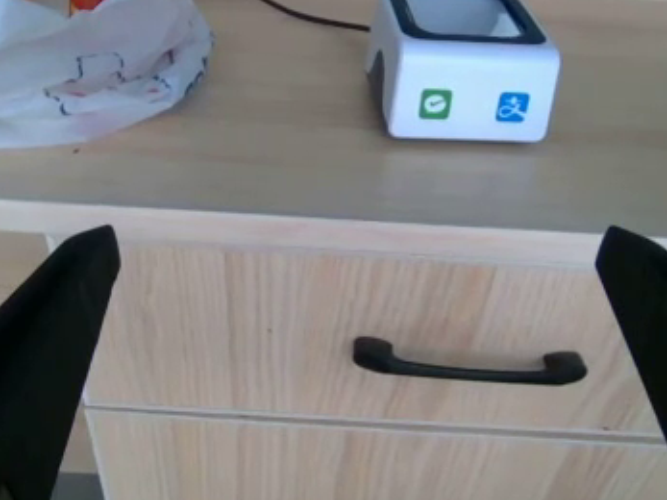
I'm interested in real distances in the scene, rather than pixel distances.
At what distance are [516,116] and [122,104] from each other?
0.742 feet

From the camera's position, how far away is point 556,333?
1.169 feet

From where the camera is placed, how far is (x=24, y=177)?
12.55 inches

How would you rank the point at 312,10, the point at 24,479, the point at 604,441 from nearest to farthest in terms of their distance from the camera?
the point at 24,479 → the point at 604,441 → the point at 312,10

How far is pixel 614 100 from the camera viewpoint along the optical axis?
471 millimetres

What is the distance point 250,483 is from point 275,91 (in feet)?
0.90

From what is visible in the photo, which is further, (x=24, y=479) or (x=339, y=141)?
(x=339, y=141)

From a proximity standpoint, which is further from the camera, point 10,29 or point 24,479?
point 10,29

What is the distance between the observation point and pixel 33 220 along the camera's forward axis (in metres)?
0.31

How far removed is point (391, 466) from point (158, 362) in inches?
6.77

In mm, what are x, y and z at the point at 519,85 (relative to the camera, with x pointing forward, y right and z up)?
(368, 107, 93)

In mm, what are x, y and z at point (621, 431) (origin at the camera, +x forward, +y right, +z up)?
(404, 185, -117)

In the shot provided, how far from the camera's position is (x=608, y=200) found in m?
0.35

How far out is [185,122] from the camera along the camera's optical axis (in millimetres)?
385

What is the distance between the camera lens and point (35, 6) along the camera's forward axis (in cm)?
30.1

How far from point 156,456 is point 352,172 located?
237 millimetres

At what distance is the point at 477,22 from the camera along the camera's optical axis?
0.40m

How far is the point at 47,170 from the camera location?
328 millimetres

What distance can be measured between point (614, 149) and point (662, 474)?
0.22 m

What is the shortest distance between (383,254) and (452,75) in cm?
11.6

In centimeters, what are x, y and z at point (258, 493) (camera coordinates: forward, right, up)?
(44.3, -5.3, -17.5)

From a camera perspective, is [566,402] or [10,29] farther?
[566,402]

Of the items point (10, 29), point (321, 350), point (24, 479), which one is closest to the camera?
point (24, 479)
